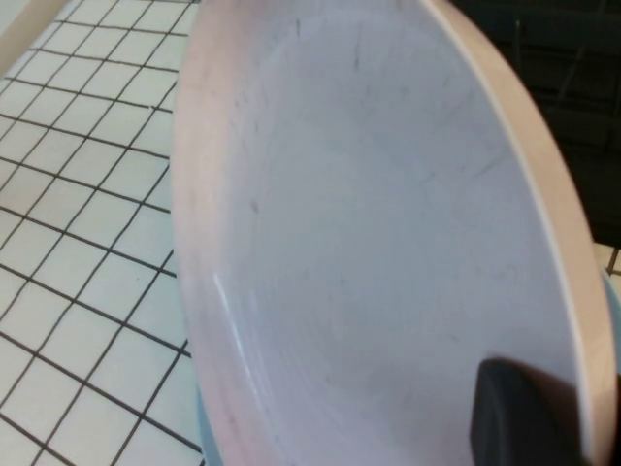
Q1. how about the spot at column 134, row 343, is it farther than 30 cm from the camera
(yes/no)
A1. Yes

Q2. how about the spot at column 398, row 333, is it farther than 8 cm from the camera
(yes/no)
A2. Yes

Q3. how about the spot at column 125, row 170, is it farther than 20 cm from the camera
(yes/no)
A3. Yes

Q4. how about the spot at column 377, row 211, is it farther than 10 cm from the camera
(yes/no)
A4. Yes

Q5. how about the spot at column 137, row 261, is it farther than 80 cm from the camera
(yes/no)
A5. No

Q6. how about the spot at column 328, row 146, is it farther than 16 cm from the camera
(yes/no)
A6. Yes

